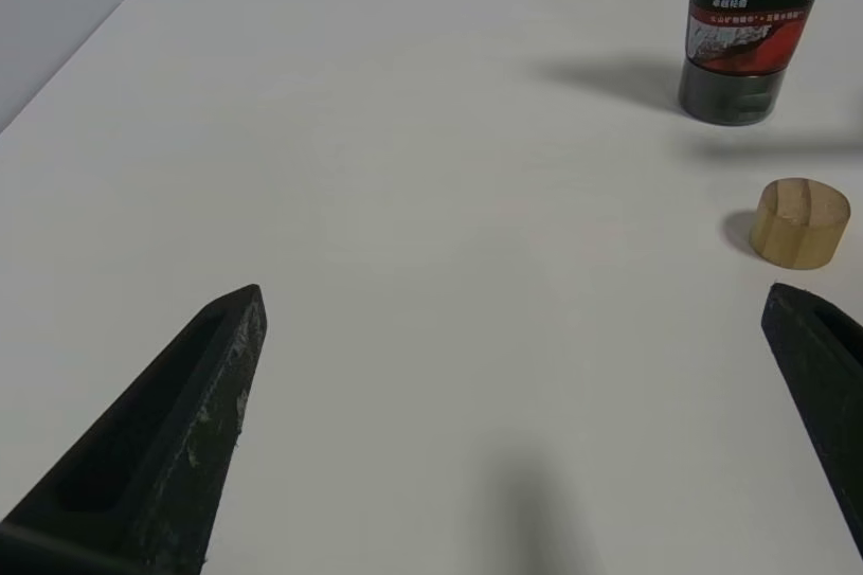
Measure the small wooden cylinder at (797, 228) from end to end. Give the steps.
Physical span ~ 3.5 cm
Edges: (785, 267), (814, 181)
Span in pixels = sqrt((814 - 785)**2 + (267 - 181)**2) = 91 px
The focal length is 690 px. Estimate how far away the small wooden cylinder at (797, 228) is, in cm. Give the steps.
Distance from the camera = focal length * physical span / span in pixels = 690 * 3.5 / 91 = 26.5 cm
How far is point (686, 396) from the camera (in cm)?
21.9
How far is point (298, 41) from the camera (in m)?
0.42
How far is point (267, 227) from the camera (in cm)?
29.0
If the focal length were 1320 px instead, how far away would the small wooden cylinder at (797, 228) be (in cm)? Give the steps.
Distance from the camera = focal length * physical span / span in pixels = 1320 * 3.5 / 91 = 50.8 cm
